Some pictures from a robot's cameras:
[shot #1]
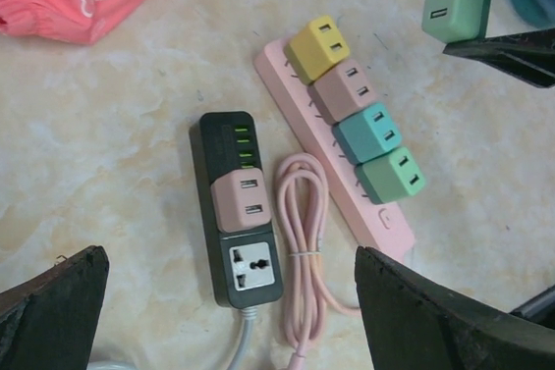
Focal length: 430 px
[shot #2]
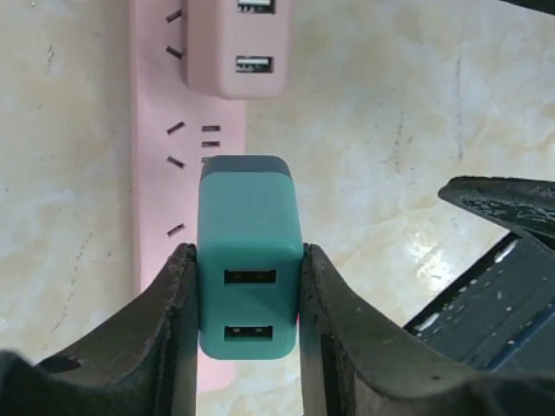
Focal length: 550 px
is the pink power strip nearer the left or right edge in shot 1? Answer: right
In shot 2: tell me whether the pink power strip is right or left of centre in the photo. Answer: left
